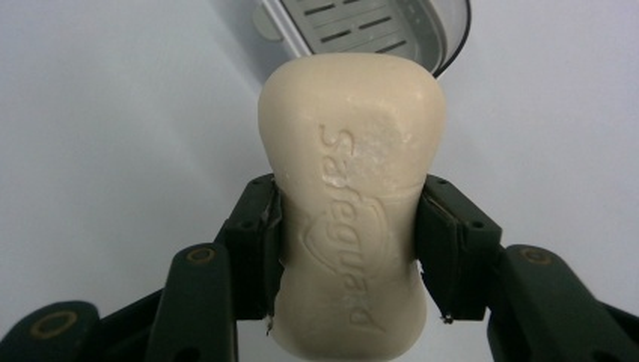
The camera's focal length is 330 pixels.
Measure the straight-line distance from the spot at pixel column 513, row 38 to the spot at pixel column 67, row 211. Measure in cm. No need to be exact. Spell it out. thirty centimetres
Is the spot at pixel column 246, row 83 at less than 9.3 centimetres from the camera? (Y/N) N
Can you tell how far the spot at pixel column 513, row 38 is from the camera? Measure in cm. No need to be exact. Spell it out. twenty-three centimetres
What's the extra depth of the spot at pixel column 615, row 190 beyond the spot at pixel column 67, row 211? Measure in cm. No need to be exact. Spell it out. five centimetres
Does the spot at pixel column 240, row 171 fall at a range of less than 41 centimetres from the camera? (Y/N) Y
Range to the spot at pixel column 29, row 156? Measure in cm. No need to be exact. Spell it out. eighteen centimetres
The spot at pixel column 127, row 101 is how far from the camera? Measure in cm. No need to be exact. Spell it out. nineteen centimetres
how far between the spot at pixel column 240, row 171 and the spot at pixel column 615, row 190
Measure in cm. No need to be exact. Spell it out. twenty-five centimetres
